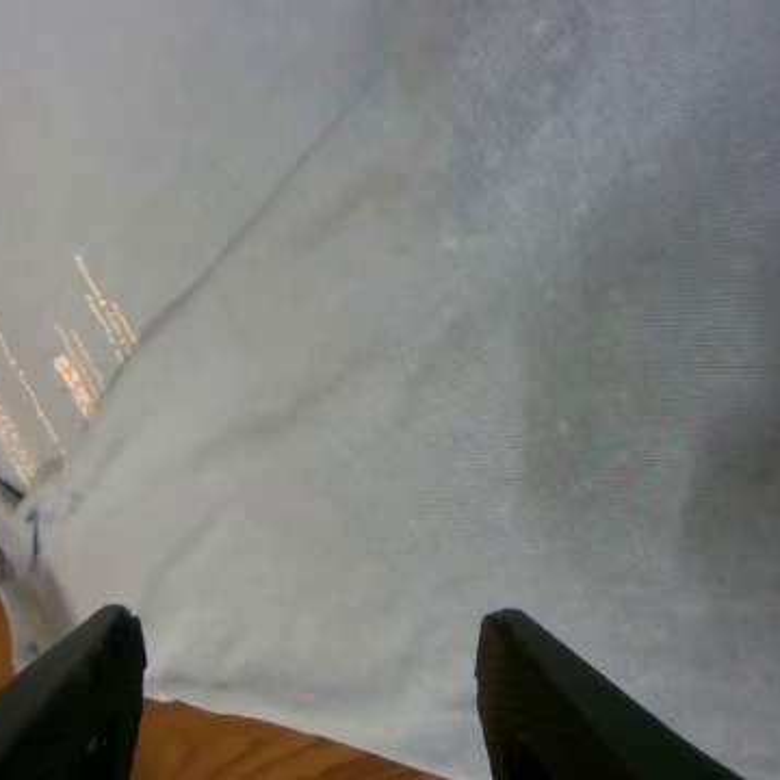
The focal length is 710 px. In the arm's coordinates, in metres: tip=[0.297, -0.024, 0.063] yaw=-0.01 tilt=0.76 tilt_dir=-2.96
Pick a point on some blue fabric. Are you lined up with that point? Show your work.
Blue fabric: pixel (531, 323)
Where the gripper would land if lowered straight down: (562, 417)
Error right in the image ≈ -0.010 m
Error up in the image ≈ 0.017 m
Image right, in the arm's axes = (cos(yaw), sin(yaw)) = (cos(-0.01), sin(-0.01)) = (1.000, -0.010)
Image up, in the arm's axes = (-sin(yaw), cos(yaw)) = (0.010, 1.000)
Move = error right × image right + error up × image up = -0.010 × (1.000, -0.010) + 0.017 × (0.010, 1.000) = (-0.010, 0.017) m
New position = tip + move = (0.297, -0.024) + (-0.010, 0.017) = (0.287, -0.007) m
Distance to move = √((-0.010)² + 0.017²) = 0.01972 m
Lined up (within 0.02 m)? 0.01972 < 0.02, so yes
